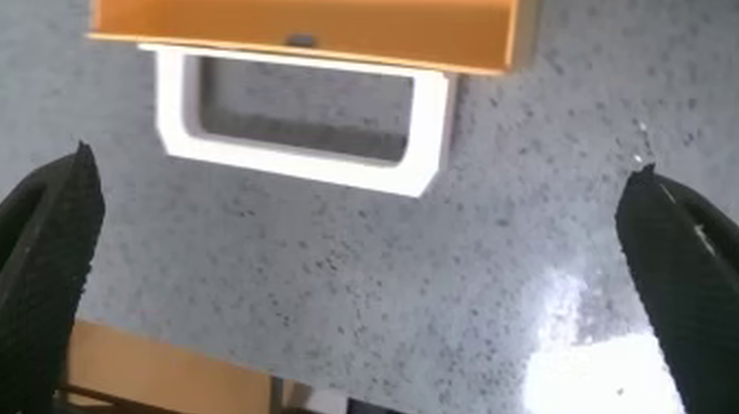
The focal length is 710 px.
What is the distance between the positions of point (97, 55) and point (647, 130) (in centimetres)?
29.5

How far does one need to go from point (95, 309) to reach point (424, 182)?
0.242 metres

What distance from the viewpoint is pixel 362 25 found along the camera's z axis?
0.346 metres

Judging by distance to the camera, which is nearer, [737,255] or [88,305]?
[737,255]

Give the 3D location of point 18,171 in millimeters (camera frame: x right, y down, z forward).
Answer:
(-224, -23, 437)

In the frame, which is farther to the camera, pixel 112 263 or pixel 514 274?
pixel 112 263

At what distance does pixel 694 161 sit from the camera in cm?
30.8

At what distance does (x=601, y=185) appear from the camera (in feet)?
1.057

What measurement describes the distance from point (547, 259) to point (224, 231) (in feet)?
0.563

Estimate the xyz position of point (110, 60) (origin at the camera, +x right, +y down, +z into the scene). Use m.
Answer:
(-0.149, -0.085, 0.399)

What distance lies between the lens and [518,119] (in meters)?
0.329

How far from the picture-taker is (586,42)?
12.39 inches

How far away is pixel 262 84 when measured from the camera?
37.0 centimetres

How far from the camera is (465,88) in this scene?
33.5 cm

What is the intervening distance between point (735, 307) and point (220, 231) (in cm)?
32.5

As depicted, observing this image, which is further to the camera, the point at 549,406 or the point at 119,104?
the point at 119,104

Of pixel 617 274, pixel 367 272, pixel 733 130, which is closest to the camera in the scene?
pixel 733 130

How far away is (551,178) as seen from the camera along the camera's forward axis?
1.078ft

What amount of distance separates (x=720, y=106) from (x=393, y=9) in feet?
0.479

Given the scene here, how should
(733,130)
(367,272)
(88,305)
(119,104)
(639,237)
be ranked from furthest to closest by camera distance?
(88,305)
(119,104)
(367,272)
(733,130)
(639,237)

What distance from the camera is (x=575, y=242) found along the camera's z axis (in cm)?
33.0

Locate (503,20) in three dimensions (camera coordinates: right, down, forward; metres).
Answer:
(0.058, -0.083, 0.324)

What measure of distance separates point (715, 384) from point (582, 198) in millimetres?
233
